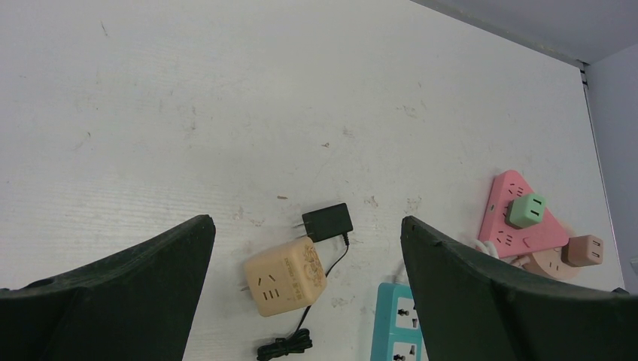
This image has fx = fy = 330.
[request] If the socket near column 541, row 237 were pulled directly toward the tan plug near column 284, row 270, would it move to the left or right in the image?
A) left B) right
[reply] A
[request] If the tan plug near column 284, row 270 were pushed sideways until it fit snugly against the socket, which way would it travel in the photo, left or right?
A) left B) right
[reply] B
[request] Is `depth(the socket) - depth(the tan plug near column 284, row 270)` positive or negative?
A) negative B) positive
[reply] B
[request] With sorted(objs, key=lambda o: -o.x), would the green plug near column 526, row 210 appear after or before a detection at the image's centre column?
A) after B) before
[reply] B
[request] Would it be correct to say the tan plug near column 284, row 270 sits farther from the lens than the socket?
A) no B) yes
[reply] A
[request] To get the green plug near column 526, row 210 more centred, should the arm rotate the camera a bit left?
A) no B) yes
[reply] A
